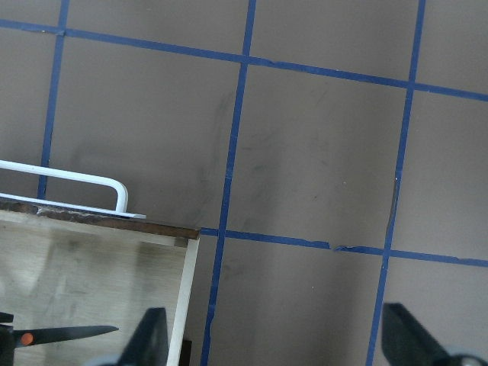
What left/right and up/down correction puts the white bar handle dead ahead of the jaws, in cm?
Left by 23.6 cm; up by 5.9 cm
Along the tool's pointing axis, how far past the tip is the white bar handle, in cm?
Approx. 18.2 cm
